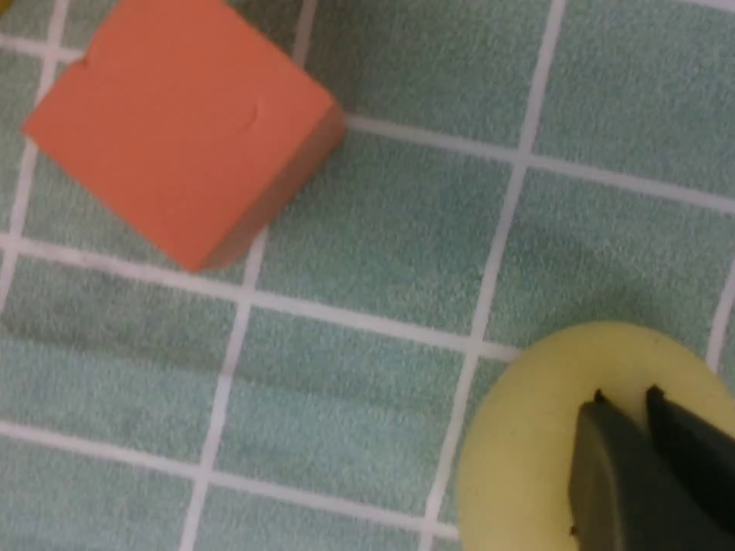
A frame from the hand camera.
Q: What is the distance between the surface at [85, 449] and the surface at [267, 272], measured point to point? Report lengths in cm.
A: 5.6 cm or so.
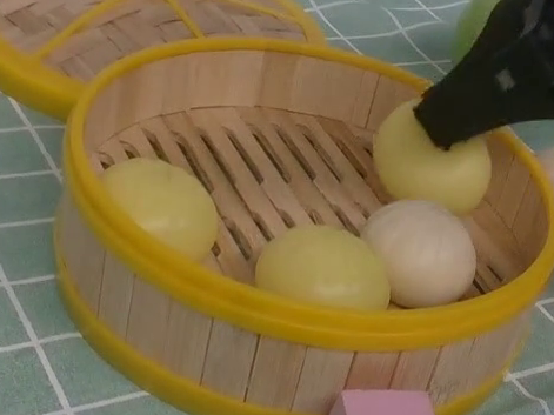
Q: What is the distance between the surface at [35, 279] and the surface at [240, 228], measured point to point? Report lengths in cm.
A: 9.1 cm or so.
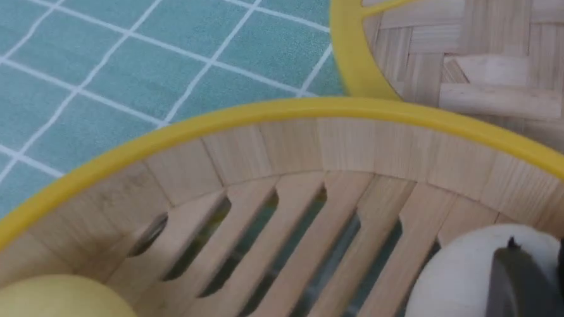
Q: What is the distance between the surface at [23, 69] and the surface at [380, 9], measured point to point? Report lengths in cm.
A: 23.1 cm or so.
